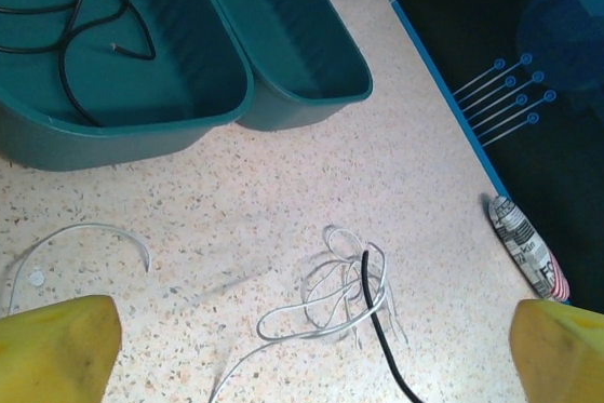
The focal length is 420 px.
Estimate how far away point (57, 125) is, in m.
0.185
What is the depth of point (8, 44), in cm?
25.3
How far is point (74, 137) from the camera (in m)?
0.191
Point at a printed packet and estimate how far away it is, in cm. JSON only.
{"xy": [524, 243], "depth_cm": 57.4}
